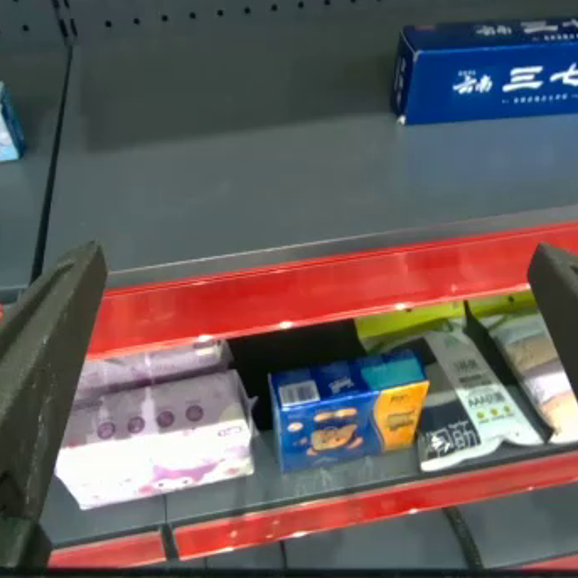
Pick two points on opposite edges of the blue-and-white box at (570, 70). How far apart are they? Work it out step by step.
True size ≈ 6.4 cm
Edges: (567, 19), (573, 111)
Size in the image = sqrt((573 - 567)^2 + (111 - 19)^2) = 92 px
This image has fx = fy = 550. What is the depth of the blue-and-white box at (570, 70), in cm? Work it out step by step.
Distance from the camera = focal length * true size / size in the image = 550 * 6.4 / 92 = 38.3 cm
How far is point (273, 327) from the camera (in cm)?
32.9
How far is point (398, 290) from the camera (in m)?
0.330
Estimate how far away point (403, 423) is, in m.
0.626
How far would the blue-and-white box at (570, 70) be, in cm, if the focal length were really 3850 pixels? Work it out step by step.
Distance from the camera = focal length * true size / size in the image = 3850 * 6.4 / 92 = 267.8 cm
